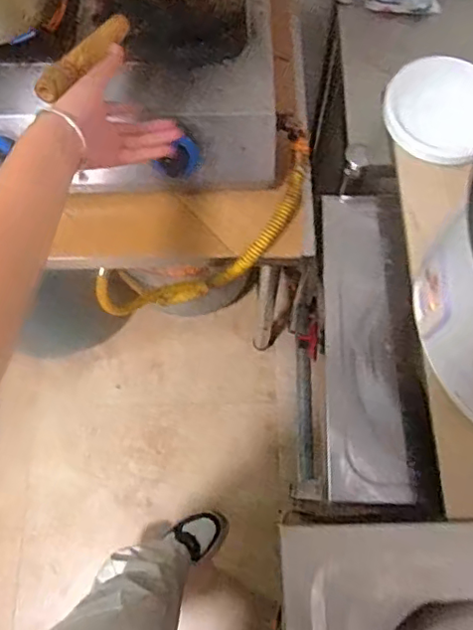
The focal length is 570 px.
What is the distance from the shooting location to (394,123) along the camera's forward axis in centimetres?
76.5

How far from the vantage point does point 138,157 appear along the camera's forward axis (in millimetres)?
582

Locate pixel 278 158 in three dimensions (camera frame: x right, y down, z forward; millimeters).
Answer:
(56, -208, 740)

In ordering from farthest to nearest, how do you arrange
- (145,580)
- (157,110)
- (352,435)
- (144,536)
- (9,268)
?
1. (144,536)
2. (145,580)
3. (352,435)
4. (157,110)
5. (9,268)

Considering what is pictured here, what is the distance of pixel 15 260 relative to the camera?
1.391 ft

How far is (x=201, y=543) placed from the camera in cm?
129.6

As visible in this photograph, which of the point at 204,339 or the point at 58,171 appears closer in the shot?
the point at 58,171

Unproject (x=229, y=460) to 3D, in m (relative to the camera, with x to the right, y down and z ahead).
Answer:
(-0.018, 0.350, 1.398)

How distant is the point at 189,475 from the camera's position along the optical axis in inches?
55.08

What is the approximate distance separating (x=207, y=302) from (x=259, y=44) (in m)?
0.787

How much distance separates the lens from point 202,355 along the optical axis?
145.5 cm

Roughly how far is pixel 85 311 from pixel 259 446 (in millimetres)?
546

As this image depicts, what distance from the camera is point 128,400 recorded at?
1451mm

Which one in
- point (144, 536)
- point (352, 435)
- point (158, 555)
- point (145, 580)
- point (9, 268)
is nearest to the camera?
point (9, 268)

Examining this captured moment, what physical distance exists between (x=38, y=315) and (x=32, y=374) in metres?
0.143

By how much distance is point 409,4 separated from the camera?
2.775 feet

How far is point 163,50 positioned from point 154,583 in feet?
2.799

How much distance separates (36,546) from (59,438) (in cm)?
24.0

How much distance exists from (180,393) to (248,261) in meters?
0.780

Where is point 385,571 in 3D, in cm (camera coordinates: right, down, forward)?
(17.9, 30.8, 70.0)

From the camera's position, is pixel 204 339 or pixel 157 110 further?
pixel 204 339

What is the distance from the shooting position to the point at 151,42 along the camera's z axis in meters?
0.689

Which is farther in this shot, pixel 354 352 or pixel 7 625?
pixel 7 625
